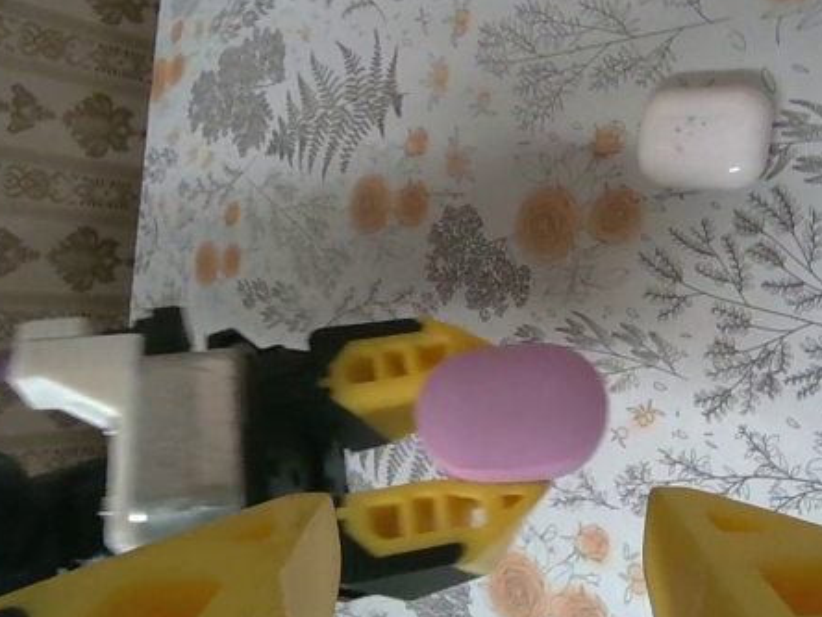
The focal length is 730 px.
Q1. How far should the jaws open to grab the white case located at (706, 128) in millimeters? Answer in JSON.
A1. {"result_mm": 57}

